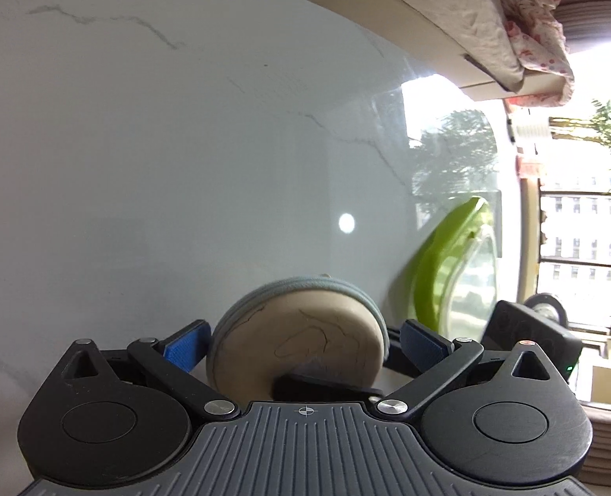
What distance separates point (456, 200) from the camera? 316 millimetres.
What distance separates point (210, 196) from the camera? 142 millimetres.
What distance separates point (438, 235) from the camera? 281 millimetres.
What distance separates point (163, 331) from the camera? 129 millimetres.
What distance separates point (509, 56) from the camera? 646 millimetres.
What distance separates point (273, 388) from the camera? 108 millimetres.
